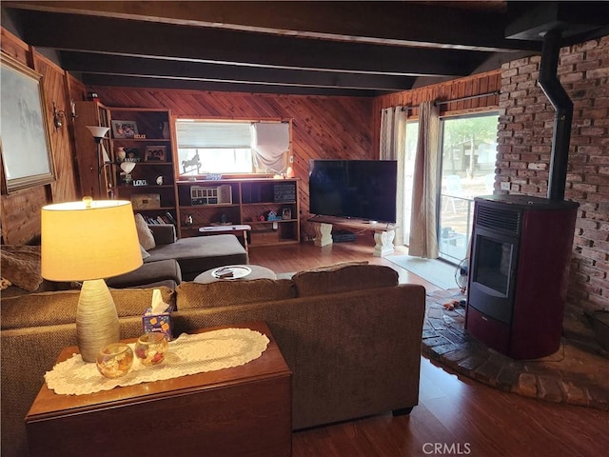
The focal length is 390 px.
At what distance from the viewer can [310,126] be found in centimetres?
630

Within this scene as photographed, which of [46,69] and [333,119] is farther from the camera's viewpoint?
[333,119]

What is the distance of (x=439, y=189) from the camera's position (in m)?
5.17

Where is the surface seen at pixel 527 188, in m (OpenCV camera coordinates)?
(2.04, -0.36, 3.58)

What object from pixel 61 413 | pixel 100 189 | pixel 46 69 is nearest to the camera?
pixel 61 413

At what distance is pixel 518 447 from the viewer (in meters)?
2.01

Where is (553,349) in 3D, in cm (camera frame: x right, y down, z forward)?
(177, 86, 278)

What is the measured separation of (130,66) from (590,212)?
4544mm

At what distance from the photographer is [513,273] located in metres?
2.65

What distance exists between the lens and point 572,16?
2.59m

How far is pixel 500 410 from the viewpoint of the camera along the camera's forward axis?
2299 millimetres

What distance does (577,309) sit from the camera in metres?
3.25

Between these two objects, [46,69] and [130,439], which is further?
[46,69]

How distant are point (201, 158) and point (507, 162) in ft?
13.7

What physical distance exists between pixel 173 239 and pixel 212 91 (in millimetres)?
2420

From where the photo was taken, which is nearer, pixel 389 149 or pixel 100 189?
pixel 100 189

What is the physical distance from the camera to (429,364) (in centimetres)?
282

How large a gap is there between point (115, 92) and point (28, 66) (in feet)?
8.23

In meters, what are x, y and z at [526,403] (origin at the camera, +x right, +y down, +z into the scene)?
(1.34, 1.05, 2.36)

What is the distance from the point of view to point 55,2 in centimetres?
224

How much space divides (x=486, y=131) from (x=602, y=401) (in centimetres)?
300

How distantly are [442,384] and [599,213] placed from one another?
5.98ft

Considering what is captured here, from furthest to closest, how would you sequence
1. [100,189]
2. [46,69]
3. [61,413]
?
[100,189] > [46,69] > [61,413]
